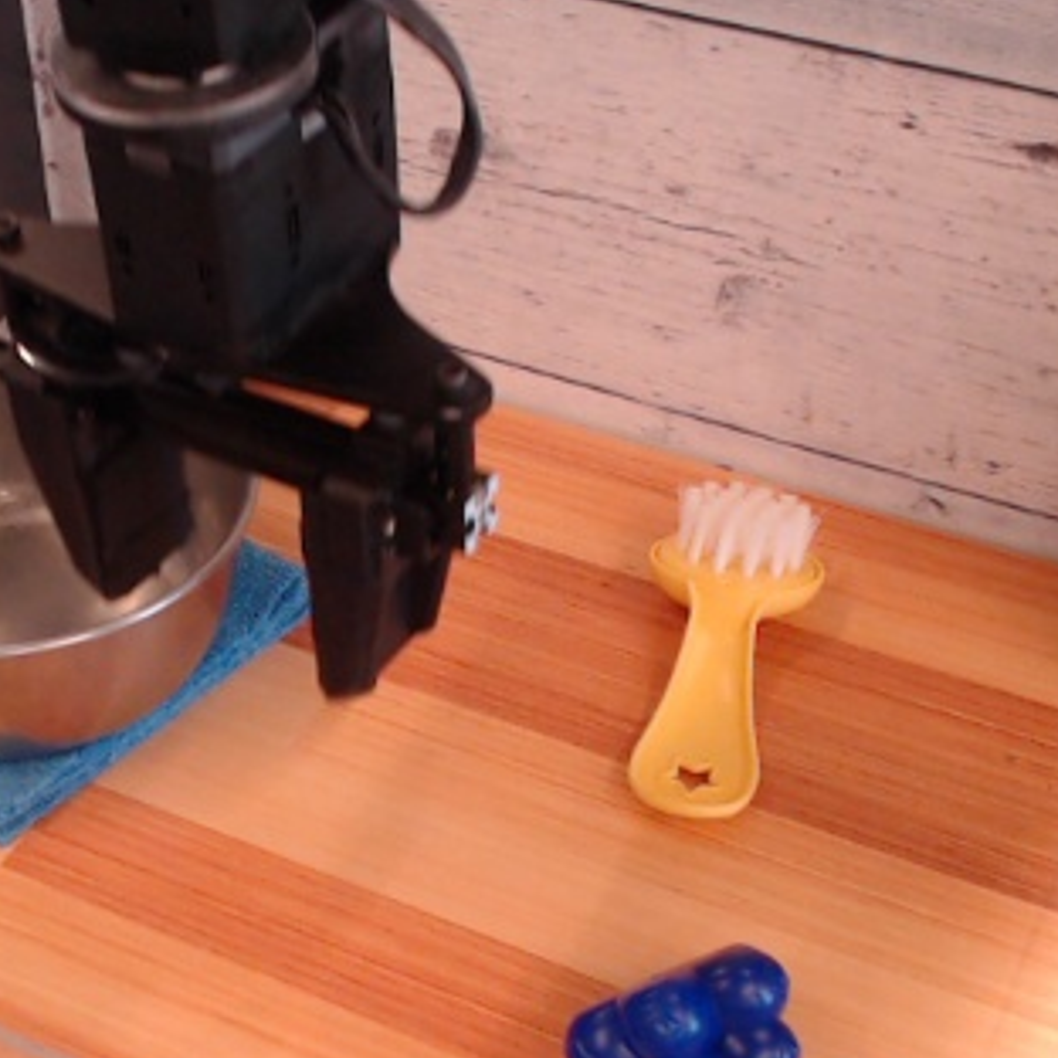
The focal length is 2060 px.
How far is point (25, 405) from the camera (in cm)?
36.1
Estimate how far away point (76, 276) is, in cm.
34.9
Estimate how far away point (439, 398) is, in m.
0.32
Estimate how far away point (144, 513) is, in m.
0.39
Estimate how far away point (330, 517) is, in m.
0.33
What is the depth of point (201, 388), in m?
0.35
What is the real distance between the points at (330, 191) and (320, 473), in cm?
4.5
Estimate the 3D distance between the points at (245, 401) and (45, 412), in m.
0.04
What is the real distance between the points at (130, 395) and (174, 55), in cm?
7.4
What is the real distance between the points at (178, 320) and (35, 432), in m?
0.05
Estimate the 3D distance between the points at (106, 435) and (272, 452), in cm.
4.0
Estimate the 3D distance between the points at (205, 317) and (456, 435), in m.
0.04
